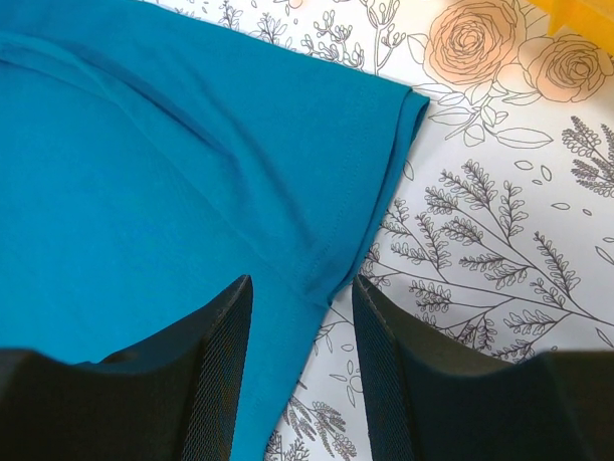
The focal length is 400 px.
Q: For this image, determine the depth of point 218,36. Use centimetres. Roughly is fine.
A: Estimated at 23 centimetres.
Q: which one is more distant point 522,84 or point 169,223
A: The farther one is point 169,223.
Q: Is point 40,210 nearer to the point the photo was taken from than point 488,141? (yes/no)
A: no
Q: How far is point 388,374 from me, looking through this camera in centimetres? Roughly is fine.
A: The depth is 8 centimetres.
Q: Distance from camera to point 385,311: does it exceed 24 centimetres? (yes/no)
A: no
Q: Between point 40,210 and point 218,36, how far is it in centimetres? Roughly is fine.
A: Best guess: 21 centimetres.
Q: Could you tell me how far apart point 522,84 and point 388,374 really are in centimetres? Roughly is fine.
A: ~14 centimetres
